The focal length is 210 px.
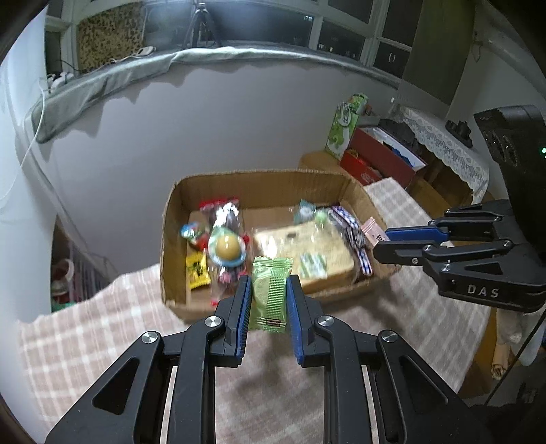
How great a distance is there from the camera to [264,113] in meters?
0.616

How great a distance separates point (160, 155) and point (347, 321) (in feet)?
1.970

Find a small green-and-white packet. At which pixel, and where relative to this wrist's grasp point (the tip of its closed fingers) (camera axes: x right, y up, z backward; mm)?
(305, 210), offset (53, 59, -173)

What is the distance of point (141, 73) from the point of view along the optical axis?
0.320 meters

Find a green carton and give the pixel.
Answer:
(343, 129)

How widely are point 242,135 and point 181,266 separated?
54.0cm

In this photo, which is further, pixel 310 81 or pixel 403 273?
pixel 310 81

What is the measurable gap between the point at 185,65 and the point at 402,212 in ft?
1.963

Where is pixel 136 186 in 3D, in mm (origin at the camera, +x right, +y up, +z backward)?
(-407, 123, -544)

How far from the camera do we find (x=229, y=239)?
0.213 m

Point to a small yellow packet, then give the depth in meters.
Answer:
(197, 271), 0.222 meters

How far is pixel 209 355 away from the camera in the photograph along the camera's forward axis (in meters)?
0.059

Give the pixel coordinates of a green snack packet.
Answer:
[271, 293]

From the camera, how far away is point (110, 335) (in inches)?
6.58

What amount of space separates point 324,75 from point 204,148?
499 mm

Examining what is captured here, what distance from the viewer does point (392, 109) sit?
925mm

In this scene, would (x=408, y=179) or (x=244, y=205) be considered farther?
(x=408, y=179)

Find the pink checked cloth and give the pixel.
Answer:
(102,335)

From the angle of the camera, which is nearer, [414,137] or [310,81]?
[310,81]

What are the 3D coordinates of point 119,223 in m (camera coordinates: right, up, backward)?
(-0.512, 0.014, -0.588)

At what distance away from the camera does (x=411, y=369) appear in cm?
4.6

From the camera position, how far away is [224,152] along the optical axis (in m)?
0.649

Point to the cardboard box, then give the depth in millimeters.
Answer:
[170, 239], 209 millimeters
